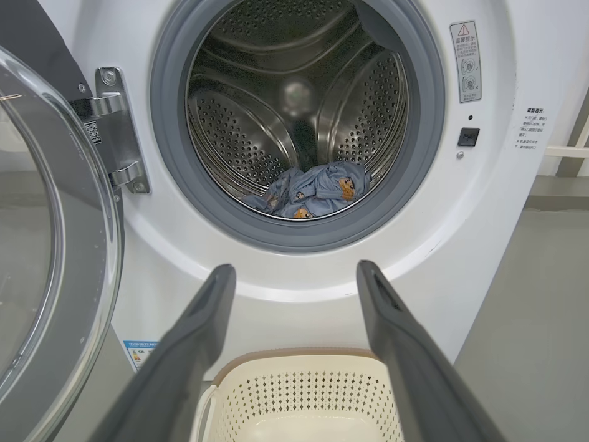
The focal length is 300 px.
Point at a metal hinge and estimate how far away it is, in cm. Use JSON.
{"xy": [112, 131], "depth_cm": 30.4}
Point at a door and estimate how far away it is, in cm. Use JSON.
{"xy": [0, 249], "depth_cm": 20.7}
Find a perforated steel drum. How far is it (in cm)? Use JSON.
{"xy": [243, 124], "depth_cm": 63.8}
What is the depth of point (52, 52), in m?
0.23
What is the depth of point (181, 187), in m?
0.36
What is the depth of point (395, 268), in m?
0.43
